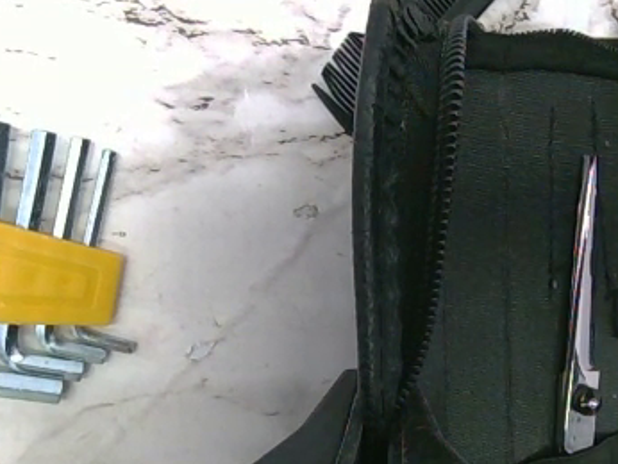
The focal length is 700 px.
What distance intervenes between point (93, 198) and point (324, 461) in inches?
3.75

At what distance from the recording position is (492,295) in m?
0.188

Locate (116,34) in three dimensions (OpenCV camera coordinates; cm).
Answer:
(-4.2, -4.3, 16.8)

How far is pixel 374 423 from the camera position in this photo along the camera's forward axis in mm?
110

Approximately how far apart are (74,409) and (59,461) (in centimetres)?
1.3

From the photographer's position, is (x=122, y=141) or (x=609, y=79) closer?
(x=122, y=141)

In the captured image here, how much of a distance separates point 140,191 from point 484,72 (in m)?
0.092

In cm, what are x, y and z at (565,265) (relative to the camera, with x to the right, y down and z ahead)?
(7.3, 0.9, 19.3)

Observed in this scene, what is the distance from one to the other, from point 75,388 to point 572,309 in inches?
5.26

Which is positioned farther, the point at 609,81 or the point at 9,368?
the point at 609,81

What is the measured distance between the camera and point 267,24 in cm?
17.6

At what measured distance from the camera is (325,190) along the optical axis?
0.599ft

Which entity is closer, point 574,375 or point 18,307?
point 18,307

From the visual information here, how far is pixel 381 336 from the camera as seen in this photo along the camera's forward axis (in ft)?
0.414

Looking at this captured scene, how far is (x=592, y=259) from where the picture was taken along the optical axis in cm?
19.5

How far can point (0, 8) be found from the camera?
0.162m

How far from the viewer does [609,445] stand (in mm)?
200

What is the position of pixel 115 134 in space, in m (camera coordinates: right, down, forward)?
(-0.043, -0.021, 0.169)

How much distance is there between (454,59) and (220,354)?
92 mm

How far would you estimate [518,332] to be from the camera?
190 mm
